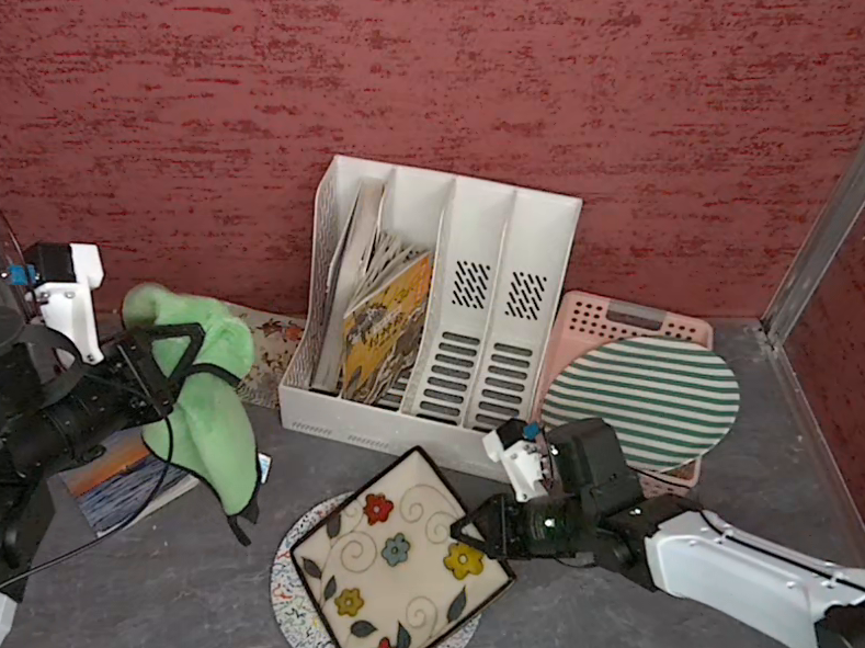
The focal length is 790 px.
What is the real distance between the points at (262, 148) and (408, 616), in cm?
61.8
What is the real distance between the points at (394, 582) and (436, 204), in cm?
49.1
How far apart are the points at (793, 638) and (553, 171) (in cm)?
70.5
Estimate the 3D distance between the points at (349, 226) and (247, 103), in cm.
19.6
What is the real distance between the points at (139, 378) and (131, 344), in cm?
2.5
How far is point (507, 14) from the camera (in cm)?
90.0
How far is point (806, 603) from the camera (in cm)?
51.2
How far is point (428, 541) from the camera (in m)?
0.90
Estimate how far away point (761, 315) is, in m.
1.27
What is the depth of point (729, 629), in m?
0.92
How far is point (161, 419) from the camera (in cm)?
56.7
